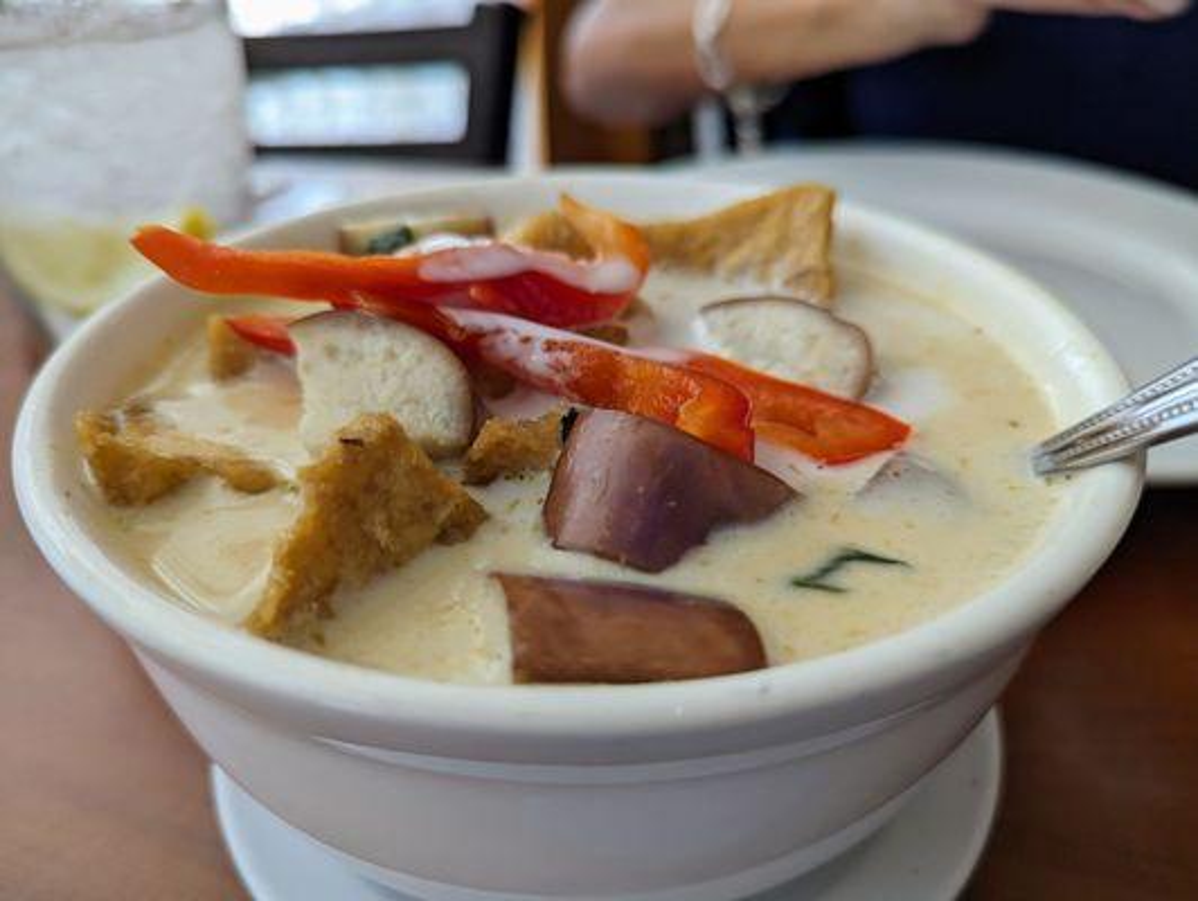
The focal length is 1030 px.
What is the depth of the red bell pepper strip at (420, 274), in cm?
16.2
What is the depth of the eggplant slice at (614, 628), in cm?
12.2
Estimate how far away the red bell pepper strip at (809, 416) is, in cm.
16.5
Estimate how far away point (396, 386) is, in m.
0.158
